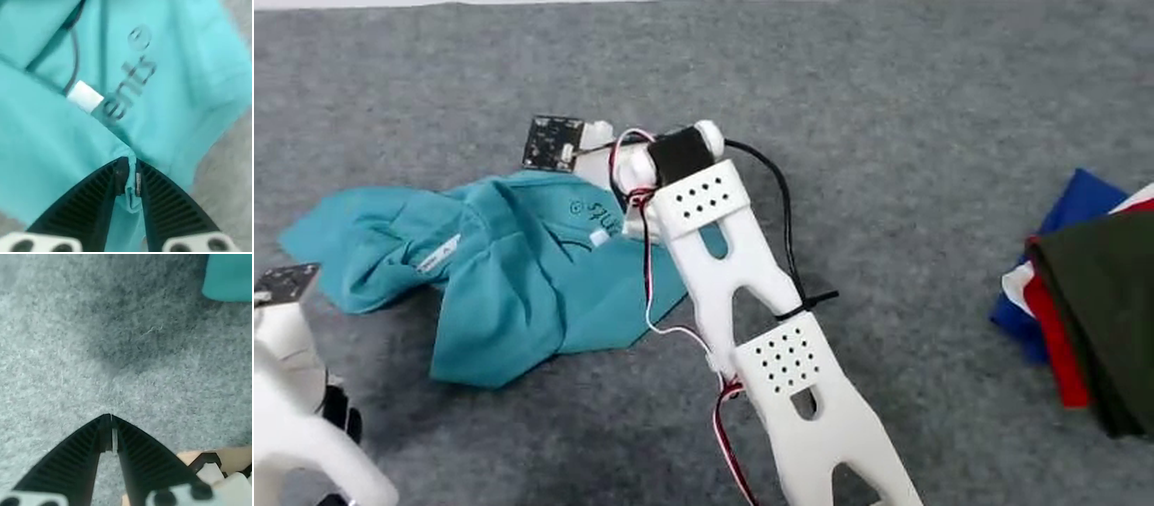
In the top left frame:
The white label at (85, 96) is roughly 1.6 centimeters across.
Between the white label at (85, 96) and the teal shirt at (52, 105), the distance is 1.7 centimeters.
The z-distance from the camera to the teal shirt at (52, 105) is 12.2 centimeters.
